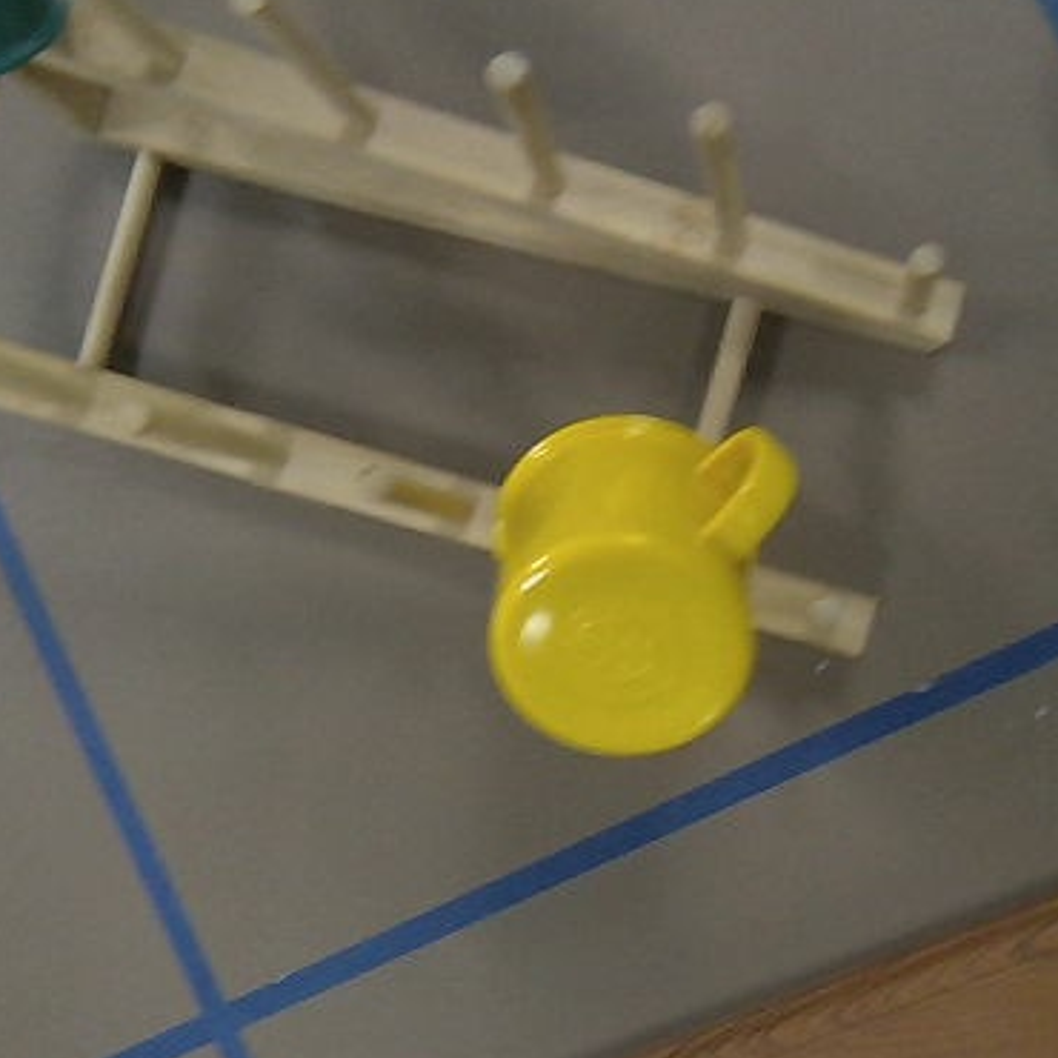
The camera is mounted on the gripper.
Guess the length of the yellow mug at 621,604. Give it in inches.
3.7 inches
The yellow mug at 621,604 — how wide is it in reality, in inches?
2.5 inches
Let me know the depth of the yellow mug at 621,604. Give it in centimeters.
32.4 centimeters
